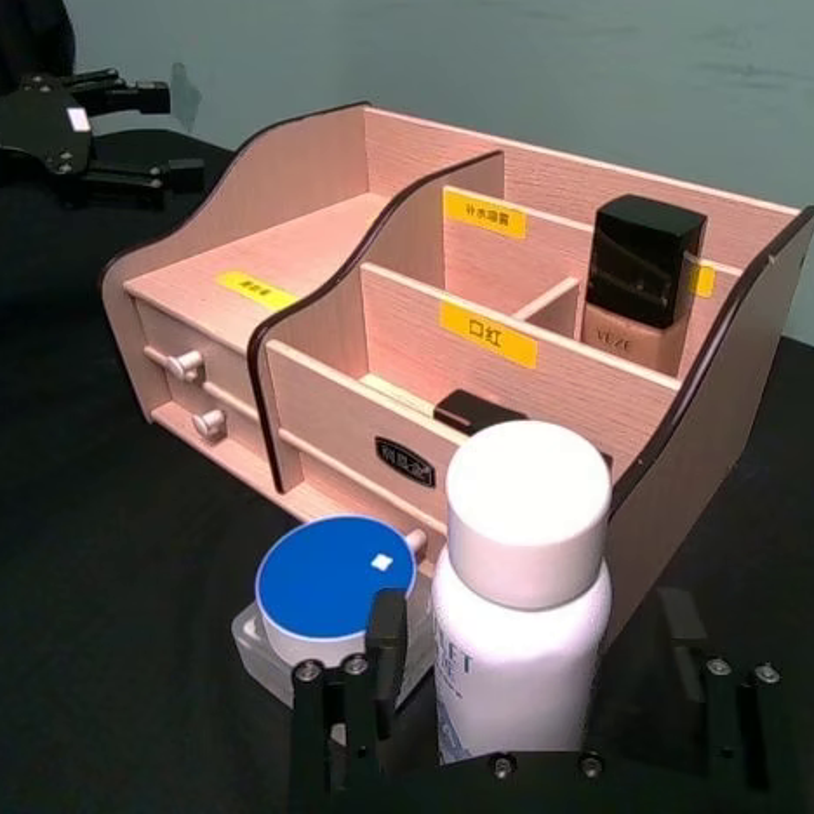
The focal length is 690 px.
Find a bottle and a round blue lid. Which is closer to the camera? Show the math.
Bottle: at (522, 588), depth ≈ 13.9 cm
Round blue lid: at (320, 578), depth ≈ 23.1 cm
Depths: 13.9 < 23.1
Answer: bottle
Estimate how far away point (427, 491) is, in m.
0.262
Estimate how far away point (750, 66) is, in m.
0.426
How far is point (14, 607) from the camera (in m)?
0.279
